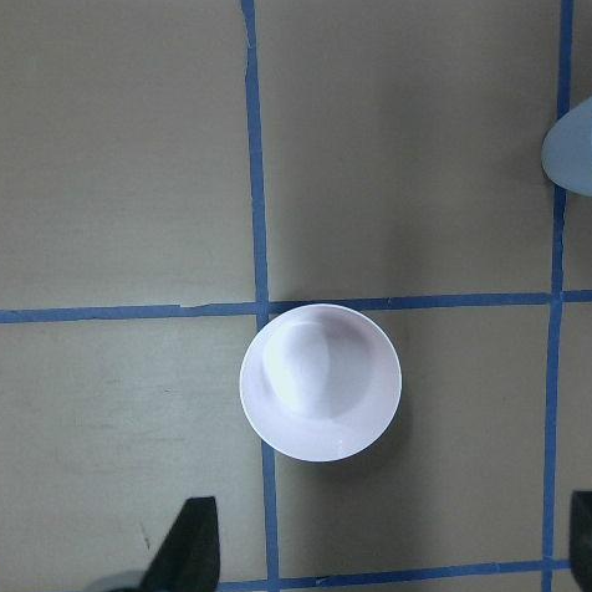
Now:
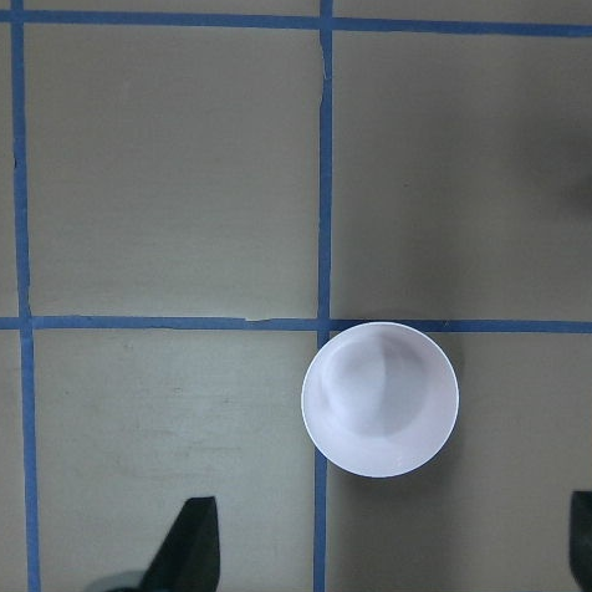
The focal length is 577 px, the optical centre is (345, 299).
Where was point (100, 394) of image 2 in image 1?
[32, 391]
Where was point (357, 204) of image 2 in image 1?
[291, 181]
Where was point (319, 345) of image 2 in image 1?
[258, 329]
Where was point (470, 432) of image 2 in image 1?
[418, 409]
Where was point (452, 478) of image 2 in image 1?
[401, 456]
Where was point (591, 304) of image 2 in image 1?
[535, 274]
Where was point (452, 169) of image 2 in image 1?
[388, 141]
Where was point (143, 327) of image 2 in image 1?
[73, 319]
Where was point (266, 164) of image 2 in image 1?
[192, 142]
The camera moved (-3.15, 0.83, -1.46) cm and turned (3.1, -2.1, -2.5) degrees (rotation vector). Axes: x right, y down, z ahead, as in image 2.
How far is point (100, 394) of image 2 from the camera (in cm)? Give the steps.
In image 1: (32, 391)
Lens distortion: small
Corrected for the turn = (32, 391) rotated by (-3.1, 2.1, 2.5) degrees = (52, 408)
Parallax in x = 52 − 100 = -48 px
Pixels from centre = 52 − 345 = -293 px
Depth = (focal length × move right − pixels from centre × move ahead) / parallax = (577 × (-3.15) − (-293) × (-1.46)) / (-48) = (-1817.55 − 427.78) / (-48) = -2245.33 / (-48) = 46.8 cm
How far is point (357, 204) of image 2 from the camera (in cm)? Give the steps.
In image 1: (291, 181)
Lens distortion: small
Corrected for the turn = (291, 181) rotated by (-3.1, 2.1, 2.5) degrees = (317, 212)
Parallax in x = 317 − 357 = -40 px
Pixels from centre = 317 − 345 = -28 px
Depth = (focal length × move right − pixels from centre × move ahead) / parallax = (577 × (-3.15) − (-28) × (-1.46)) / (-40) = (-1817.55 − 40.88) / (-40) = -1858.43 / (-40) = 46.5 cm
